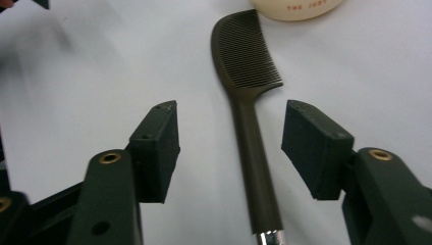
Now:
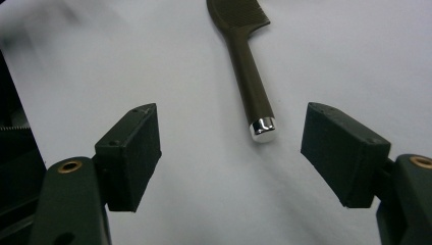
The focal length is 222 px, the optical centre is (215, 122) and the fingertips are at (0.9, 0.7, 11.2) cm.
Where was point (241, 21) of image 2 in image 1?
[249, 79]
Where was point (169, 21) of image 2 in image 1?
[168, 64]
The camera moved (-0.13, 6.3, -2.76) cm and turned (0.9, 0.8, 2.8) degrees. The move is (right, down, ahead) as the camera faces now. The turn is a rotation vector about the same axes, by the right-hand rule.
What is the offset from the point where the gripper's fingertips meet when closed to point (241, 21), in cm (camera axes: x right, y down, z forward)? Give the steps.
In image 1: (249, 79)
Lens distortion: small
Without the rotation = (249, 79) rotated by (-0.9, -0.8, -2.8) degrees = (244, 81)
Disparity in y = 81 − 21 = 60 px
Pixels from centre = 81 − 122 = -41 px
Depth = (focal length × move down − pixels from centre × move ahead) / disparity = (222 × 6.3 − (-41) × (-2.76)) / 60 = (1398.6 − 113.16) / 60 = 1285.44 / 60 = 21.4 cm
Right of the camera = (x − centre x) × depth / focal length = (241 − 215) × 21.4 / 222 = 2.5 cm
Down from the camera = (y − centre y) × depth / focal length = (21 − 122) × 21.4 / 222 = -9.7 cm
From the fingertips = (right, down, depth) − fingertips = (2.5, -9.7, 21.4) − (0.9, 0.7, 11.2) = (1.6, -10.4, 10.2) cm
Is that point where the fingertips would close? no
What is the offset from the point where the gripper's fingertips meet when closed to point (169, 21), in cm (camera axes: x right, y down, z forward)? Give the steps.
In image 1: (168, 64)
Lens distortion: small
Without the rotation = (168, 64) rotated by (-0.9, -0.8, -2.8) degrees = (162, 70)
Disparity in y = 70 − 21 = 49 px
Pixels from centre = 70 − 122 = -52 px
Depth = (focal length × move down − pixels from centre × move ahead) / disparity = (222 × 6.3 − (-52) × (-2.76)) / 49 = (1398.6 − 143.52) / 49 = 1255.08 / 49 = 25.6 cm
Right of the camera = (x − centre x) × depth / focal length = (169 − 215) × 25.6 / 222 = -5.3 cm
Down from the camera = (y − centre y) × depth / focal length = (21 − 122) × 25.6 / 222 = -11.6 cm
From the fingertips = (right, down, depth) − fingertips = (-5.3, -11.6, 25.6) − (0.9, 0.7, 11.2) = (-6.2, -12.3, 14.4) cm
Is that point where the fingertips would close? no
